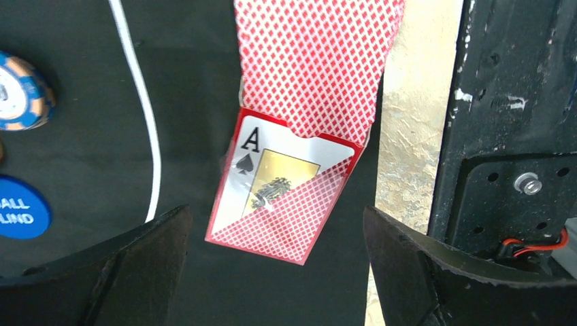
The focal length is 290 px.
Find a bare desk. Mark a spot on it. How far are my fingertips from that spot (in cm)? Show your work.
Where the fingertips would meet: pixel (277, 213), depth ≈ 14.8 cm
Bare desk: pixel (408, 136), depth ≈ 17.1 cm
Ahead = object depth - fingertip depth = 17.1 - 14.8 = 2.3 cm
Right of the fingertips ≈ 7.6 cm
Down from the fingertips ≈ -4.1 cm
Distance = √(ahead² + right² + down²) = √(2.3² + 7.6² + (-4.1)²) = 8.9 cm
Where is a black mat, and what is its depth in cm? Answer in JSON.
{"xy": [81, 102], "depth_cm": 15.9}
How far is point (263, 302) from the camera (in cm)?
23.8
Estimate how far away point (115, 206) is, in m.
0.191
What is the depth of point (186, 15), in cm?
14.0
